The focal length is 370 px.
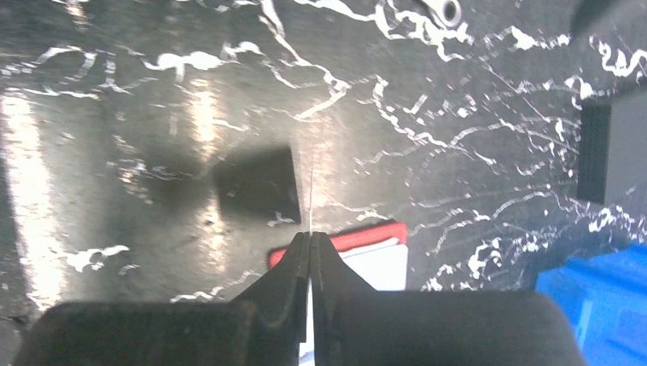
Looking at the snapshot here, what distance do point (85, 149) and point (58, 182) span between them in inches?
0.77

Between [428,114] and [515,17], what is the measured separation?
0.113 meters

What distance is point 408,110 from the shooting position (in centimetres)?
26.1

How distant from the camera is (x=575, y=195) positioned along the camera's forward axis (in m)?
0.388

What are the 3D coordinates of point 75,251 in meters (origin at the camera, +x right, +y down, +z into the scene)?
(-0.123, 0.034, 0.179)

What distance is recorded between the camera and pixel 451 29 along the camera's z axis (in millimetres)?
266

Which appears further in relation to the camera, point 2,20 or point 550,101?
point 550,101

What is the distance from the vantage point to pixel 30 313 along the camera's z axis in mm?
175

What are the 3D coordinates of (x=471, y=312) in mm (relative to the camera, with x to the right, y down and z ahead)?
(13, 12, 33)

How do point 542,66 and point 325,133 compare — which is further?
point 542,66

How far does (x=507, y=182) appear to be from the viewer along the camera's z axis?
0.329 m

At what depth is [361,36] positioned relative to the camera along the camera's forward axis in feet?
0.762

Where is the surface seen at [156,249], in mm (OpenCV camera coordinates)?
(-91, 36, 197)

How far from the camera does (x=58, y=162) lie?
0.169m

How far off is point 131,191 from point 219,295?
80 mm

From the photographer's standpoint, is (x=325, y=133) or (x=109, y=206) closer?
(x=109, y=206)

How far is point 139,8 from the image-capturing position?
6.83 inches

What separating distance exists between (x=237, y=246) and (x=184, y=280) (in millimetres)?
35

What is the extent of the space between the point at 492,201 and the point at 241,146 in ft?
0.752

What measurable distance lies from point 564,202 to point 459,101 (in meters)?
0.192

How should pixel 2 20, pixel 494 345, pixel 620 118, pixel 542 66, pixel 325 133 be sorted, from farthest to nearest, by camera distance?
pixel 620 118 > pixel 542 66 > pixel 325 133 > pixel 2 20 > pixel 494 345

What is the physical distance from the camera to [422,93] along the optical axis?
0.866ft

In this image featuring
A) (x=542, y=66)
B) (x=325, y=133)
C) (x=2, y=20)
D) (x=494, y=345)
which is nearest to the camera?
(x=494, y=345)
